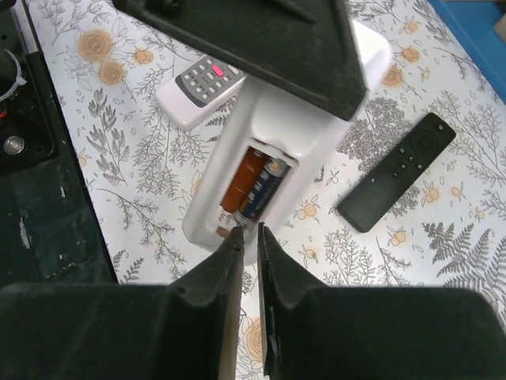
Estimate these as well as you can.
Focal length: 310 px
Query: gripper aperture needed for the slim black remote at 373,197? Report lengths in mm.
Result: 37 mm wide.
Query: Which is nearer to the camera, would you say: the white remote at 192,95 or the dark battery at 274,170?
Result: The dark battery is closer.
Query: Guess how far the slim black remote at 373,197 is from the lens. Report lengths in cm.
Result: About 30.4 cm.
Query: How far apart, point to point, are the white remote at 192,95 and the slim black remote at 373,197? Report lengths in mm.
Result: approx 208 mm
